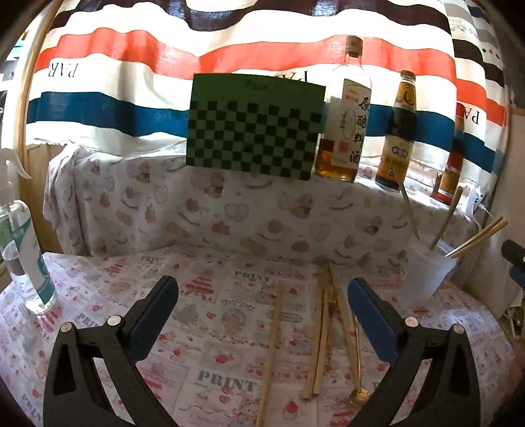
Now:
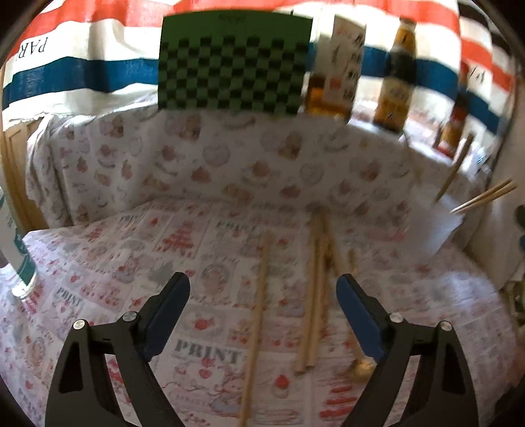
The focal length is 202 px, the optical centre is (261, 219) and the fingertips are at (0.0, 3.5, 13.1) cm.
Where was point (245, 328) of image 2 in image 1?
[260, 363]
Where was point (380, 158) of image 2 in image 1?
[382, 212]
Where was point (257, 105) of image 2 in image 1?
[275, 169]
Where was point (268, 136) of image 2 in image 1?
[283, 197]
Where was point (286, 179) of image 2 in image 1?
[297, 235]
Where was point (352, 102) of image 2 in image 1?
[357, 164]
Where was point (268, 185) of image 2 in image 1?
[282, 240]
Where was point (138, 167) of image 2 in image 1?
[162, 213]
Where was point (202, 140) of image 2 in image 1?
[225, 197]
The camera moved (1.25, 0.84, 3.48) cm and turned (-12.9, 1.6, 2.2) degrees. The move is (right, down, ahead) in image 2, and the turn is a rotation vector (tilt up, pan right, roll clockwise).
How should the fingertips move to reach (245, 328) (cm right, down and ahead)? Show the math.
In image 1: (260, 363)
Lens distortion: too large to triangulate
Depth by eye ≈ 15.5 cm
Right of the camera ≈ -1.3 cm
Down from the camera ≈ 9.3 cm
From the fingertips = (right, down, depth) − fingertips = (-1.3, 9.3, 15.5) − (0.0, 3.5, 13.1) = (-1.3, 5.8, 2.4) cm
Between the fingers? no
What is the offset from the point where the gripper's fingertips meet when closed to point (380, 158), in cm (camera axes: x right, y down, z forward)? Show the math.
In image 1: (382, 212)
Lens distortion: too large to triangulate
Depth by eye ≈ 25.7 cm
Right of the camera ≈ 18.1 cm
Down from the camera ≈ -9.3 cm
From the fingertips = (right, down, depth) − fingertips = (18.1, -9.3, 25.7) − (0.0, 3.5, 13.1) = (18.1, -12.8, 12.6) cm
Between the fingers? no
